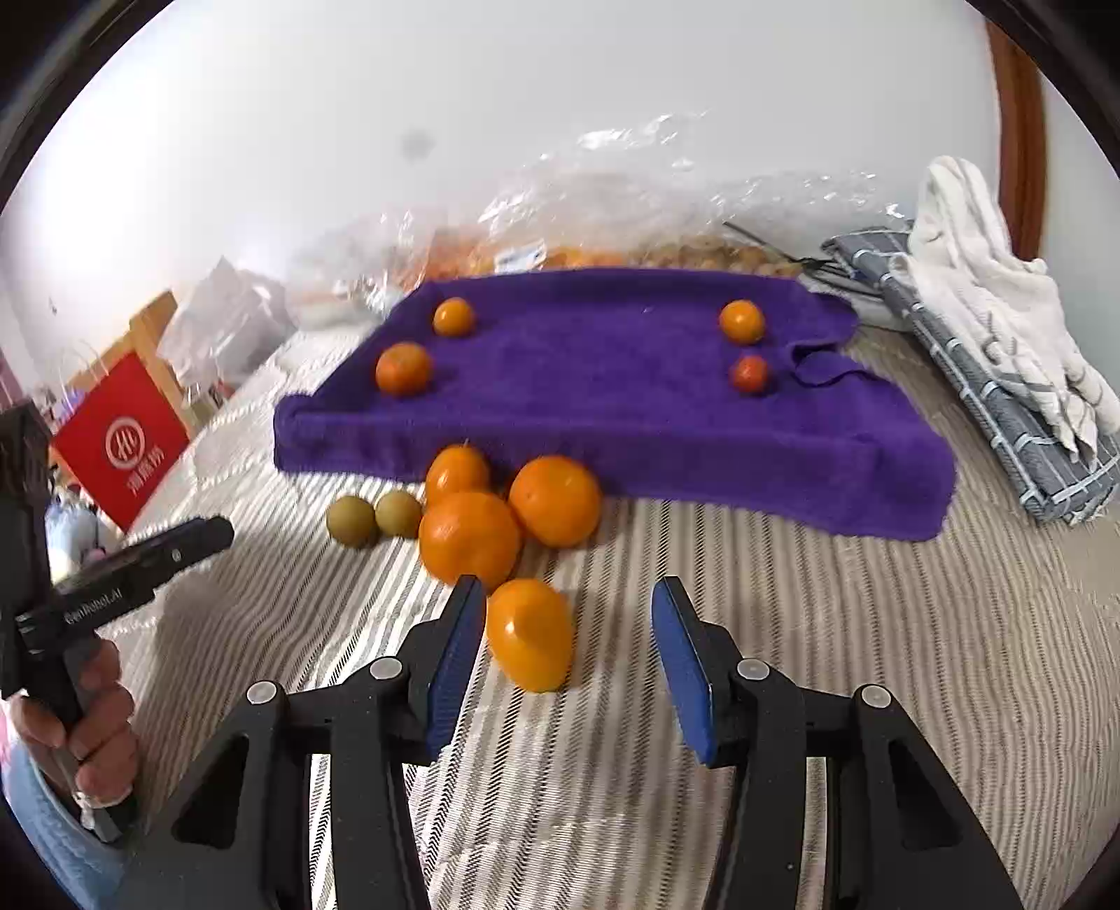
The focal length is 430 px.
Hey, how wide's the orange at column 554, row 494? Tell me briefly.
About 39 millimeters across.
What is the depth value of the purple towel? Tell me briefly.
About 277 millimeters from the camera.
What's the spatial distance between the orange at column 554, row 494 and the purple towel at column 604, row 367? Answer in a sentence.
The distance is about 132 millimeters.
